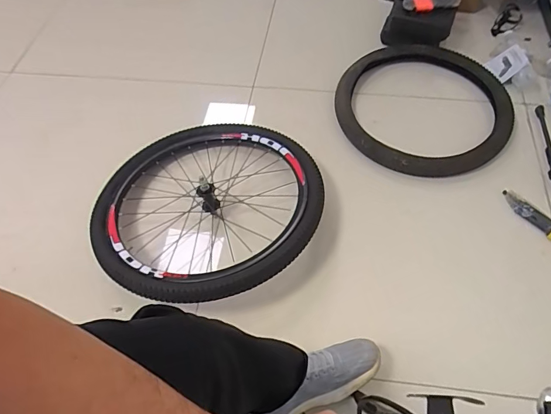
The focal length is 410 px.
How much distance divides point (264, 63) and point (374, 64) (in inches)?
34.99

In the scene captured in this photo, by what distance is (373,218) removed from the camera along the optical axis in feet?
3.119

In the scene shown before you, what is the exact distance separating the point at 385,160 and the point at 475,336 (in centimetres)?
46.3

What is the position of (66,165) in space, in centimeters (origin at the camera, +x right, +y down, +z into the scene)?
(-63.2, -12.5, 128.2)

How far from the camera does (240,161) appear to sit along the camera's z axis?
1.098m

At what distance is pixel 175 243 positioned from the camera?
0.927 meters

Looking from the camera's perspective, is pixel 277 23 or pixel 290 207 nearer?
pixel 290 207

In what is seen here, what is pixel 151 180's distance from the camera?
42.08 inches

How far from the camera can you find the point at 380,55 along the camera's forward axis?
1234 mm

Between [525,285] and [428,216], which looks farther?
[428,216]

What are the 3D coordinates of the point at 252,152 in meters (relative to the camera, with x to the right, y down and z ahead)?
(-0.062, -0.144, 1.106)

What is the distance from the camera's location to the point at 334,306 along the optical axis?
0.876 metres

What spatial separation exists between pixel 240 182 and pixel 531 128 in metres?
0.789

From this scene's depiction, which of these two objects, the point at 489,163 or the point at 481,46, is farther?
the point at 481,46

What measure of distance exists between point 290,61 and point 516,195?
1.285 m

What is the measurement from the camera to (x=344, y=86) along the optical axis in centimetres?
121.4

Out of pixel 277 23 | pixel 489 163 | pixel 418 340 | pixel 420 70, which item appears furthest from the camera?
pixel 277 23

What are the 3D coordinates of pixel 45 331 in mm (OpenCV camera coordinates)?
(-146, 79, 269)

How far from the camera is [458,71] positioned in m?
1.180

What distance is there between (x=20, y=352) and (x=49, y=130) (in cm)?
121.8

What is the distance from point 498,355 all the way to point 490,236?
272 millimetres

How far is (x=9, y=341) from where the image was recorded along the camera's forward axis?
25.2 centimetres

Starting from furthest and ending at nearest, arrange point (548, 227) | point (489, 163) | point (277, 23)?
point (277, 23) → point (489, 163) → point (548, 227)
